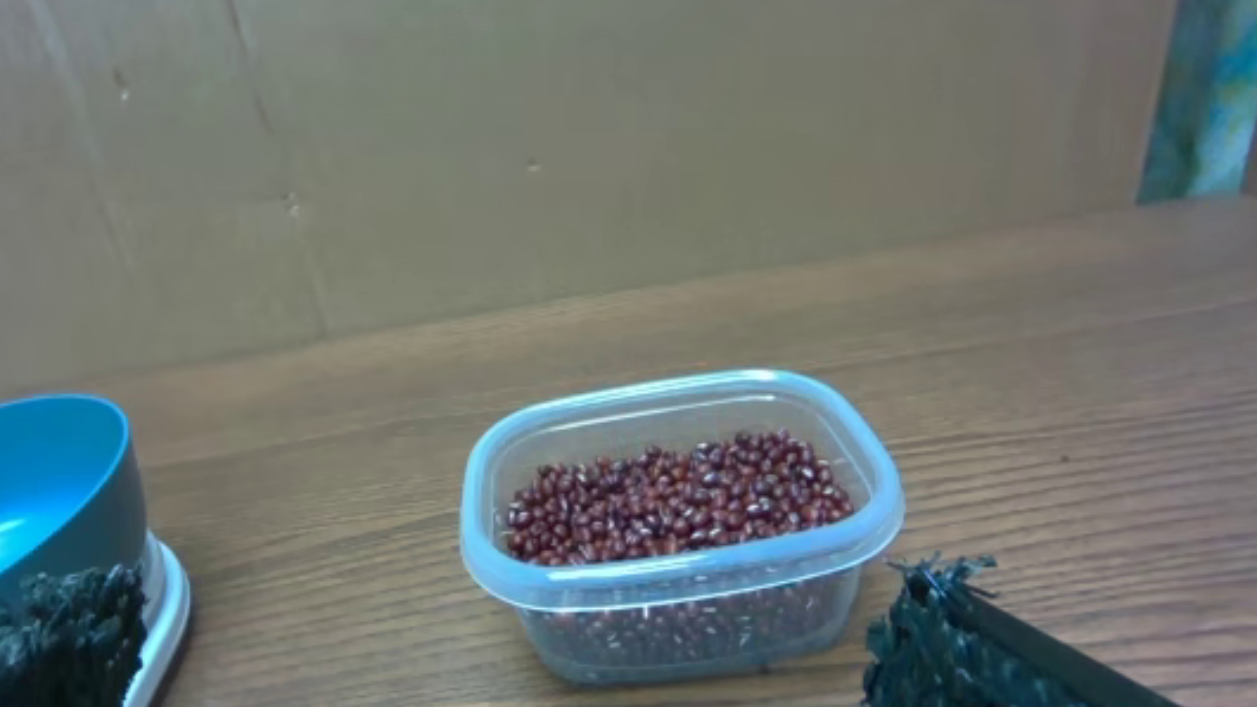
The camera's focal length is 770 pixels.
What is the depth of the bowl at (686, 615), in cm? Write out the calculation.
Real span ≈ 15.2 cm
Edge pixels: (461, 551), (902, 503)
Span in the image = √((902 − 461)² + (551 − 503)²) = 444 px
Distance = focal length × real span ÷ span in the image = 770 × 15.2 ÷ 444 = 26.4 cm
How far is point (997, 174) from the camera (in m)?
0.61
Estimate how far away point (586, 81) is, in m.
0.58
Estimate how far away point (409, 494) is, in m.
0.43
